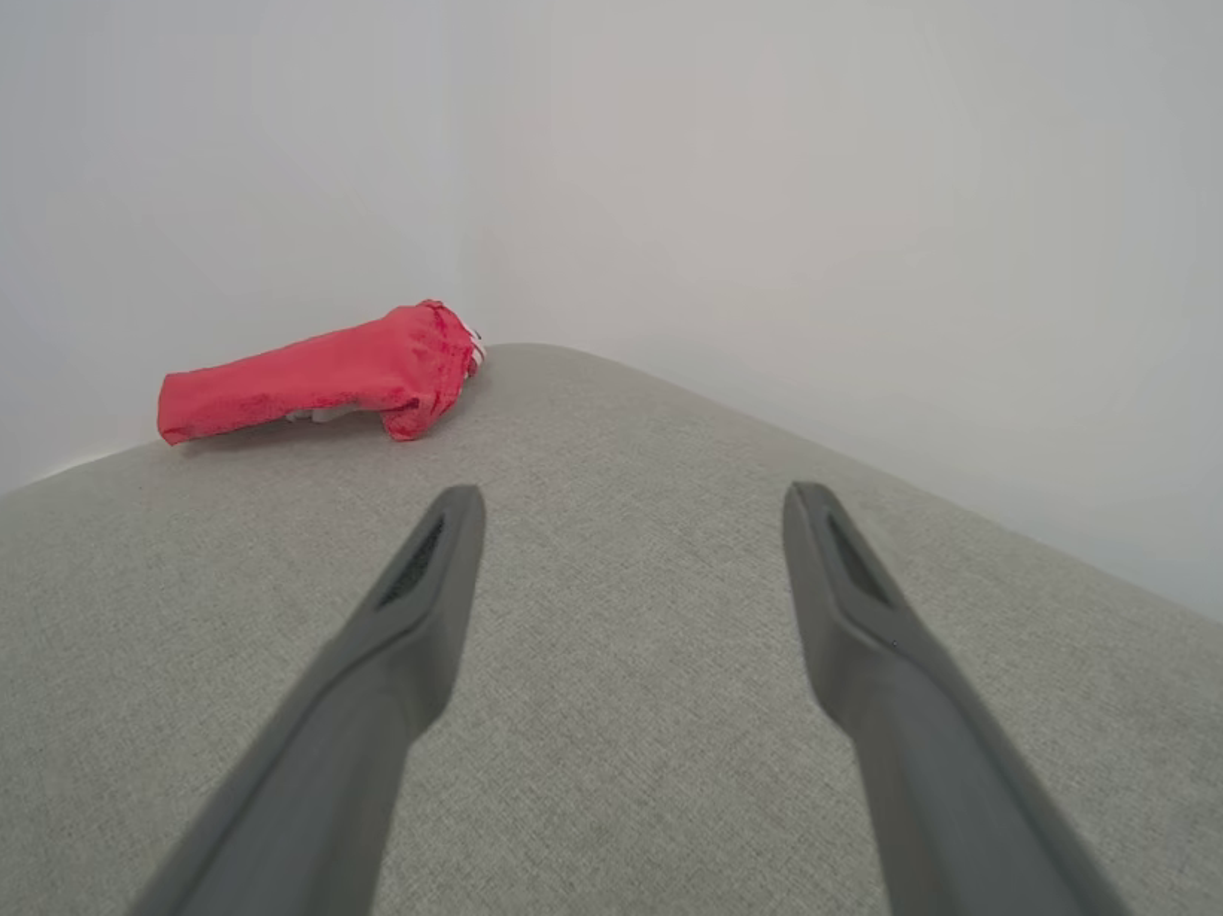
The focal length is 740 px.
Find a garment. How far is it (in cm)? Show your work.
Position in the image: (389, 367)
Edges: (168, 442), (482, 350)
Size in the image = √((482 − 168)² + (442 − 350)²) = 327 px
Actual size ≈ 20.2 cm
Depth = focal length × actual size / size in the image = 740 × 20.2 / 327 = 45.7 cm
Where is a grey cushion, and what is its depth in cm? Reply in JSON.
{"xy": [64, 653], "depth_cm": 31.6}
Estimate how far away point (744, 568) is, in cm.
34.3
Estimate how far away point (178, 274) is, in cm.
80.7
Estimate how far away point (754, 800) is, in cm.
23.9
